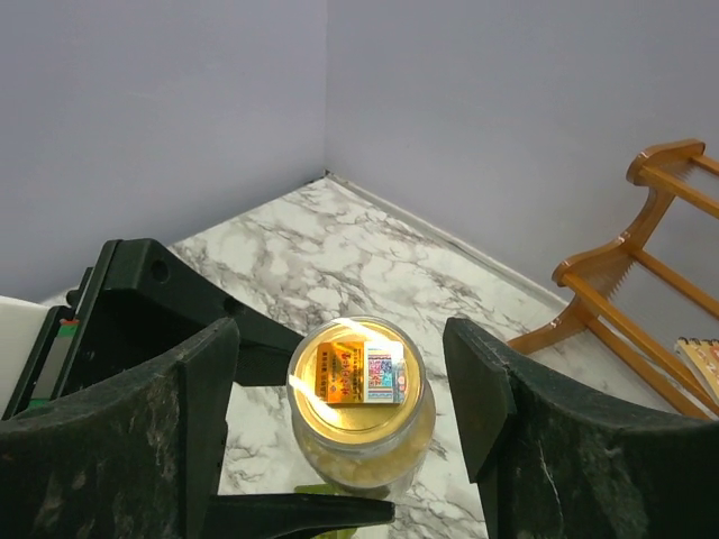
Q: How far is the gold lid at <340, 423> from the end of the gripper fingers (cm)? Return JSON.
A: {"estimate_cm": 3.8}
